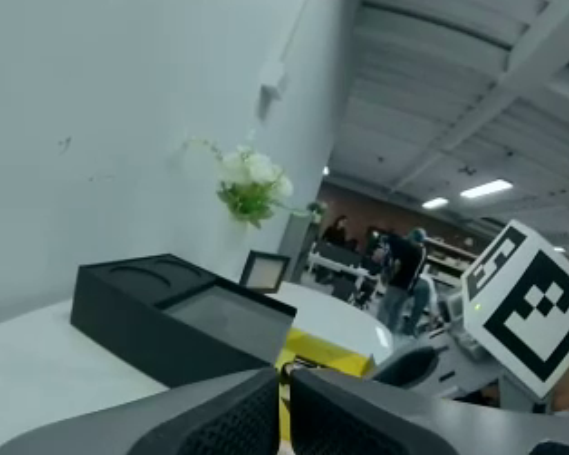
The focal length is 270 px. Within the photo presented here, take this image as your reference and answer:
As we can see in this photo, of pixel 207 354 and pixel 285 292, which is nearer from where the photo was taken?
pixel 207 354

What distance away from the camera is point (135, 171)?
1.330ft

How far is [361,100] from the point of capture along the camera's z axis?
285.1 centimetres

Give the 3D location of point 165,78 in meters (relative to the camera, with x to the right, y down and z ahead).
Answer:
(-0.191, -0.243, 0.395)

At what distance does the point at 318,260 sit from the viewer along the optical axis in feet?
12.08

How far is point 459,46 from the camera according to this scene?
4.995 feet

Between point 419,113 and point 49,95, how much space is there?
315.9cm

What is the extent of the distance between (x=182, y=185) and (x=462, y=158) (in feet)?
12.04

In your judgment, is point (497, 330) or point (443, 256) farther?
point (443, 256)

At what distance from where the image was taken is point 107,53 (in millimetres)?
281

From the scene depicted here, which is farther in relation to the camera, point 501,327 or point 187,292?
point 187,292

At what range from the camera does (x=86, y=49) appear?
0.822ft

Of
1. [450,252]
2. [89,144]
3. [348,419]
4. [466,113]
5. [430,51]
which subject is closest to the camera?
[348,419]

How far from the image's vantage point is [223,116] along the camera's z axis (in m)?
0.61

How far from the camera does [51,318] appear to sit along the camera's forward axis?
0.883 feet

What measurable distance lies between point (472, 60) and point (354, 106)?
5.210 feet

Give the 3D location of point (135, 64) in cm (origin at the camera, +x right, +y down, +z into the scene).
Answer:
(-20.9, -23.3, 32.8)

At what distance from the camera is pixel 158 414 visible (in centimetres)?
6.6

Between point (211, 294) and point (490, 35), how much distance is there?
225.5cm

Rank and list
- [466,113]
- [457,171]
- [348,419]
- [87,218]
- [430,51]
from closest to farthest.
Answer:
[348,419] → [87,218] → [430,51] → [466,113] → [457,171]

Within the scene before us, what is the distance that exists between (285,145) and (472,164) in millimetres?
3195

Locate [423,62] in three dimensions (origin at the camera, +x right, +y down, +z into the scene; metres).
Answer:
(1.134, -1.353, 1.937)

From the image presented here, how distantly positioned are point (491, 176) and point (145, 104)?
4.06 m
